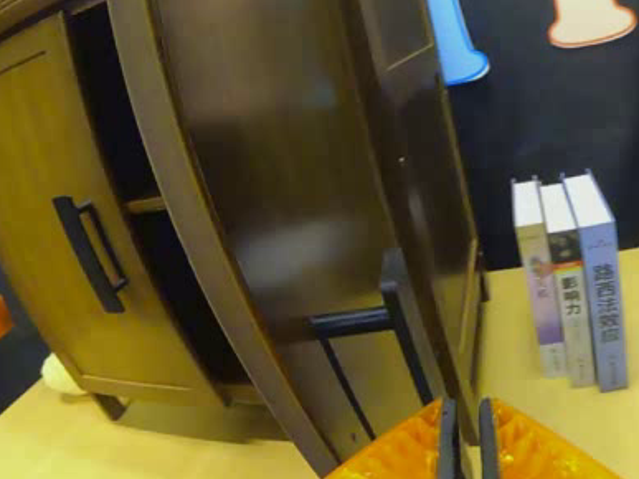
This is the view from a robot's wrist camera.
Give me the depth of the spot at pixel 558,63.

882 millimeters

what's the real distance the spot at pixel 156,393 to the spot at pixel 558,63

947 millimeters

What's farther from the viewpoint: the spot at pixel 606,17 or the spot at pixel 200,445?

the spot at pixel 606,17

Could you estimate how far the spot at pixel 157,237 is from the camera?

616 millimeters

From where the camera sits, does the spot at pixel 456,321 lie nearer than the spot at pixel 461,85?

yep

What is the distance between the camera and the spot at pixel 156,393?

677 millimeters

